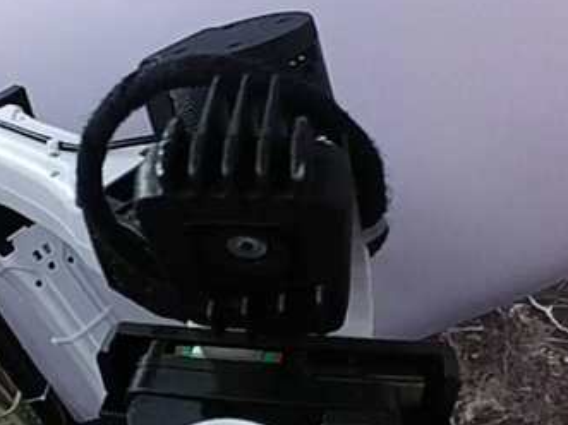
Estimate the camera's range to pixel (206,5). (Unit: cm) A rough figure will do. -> roughly 58 centimeters
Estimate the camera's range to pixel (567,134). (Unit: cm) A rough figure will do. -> roughly 64 centimeters
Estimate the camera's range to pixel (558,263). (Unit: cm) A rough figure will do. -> roughly 70 centimeters
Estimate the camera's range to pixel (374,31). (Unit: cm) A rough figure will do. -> roughly 59 centimeters
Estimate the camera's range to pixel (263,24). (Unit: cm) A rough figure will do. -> roughly 20 centimeters
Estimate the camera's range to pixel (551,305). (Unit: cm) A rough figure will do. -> roughly 62 centimeters
